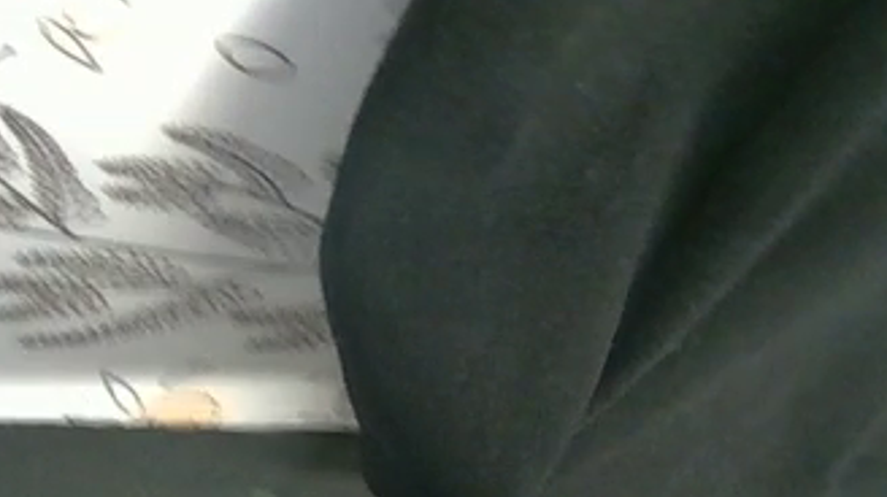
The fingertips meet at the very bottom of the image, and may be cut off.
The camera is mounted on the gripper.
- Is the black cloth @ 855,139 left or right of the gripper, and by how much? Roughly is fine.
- 5 centimetres right
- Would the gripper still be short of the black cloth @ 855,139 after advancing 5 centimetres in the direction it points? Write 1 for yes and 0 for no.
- 0
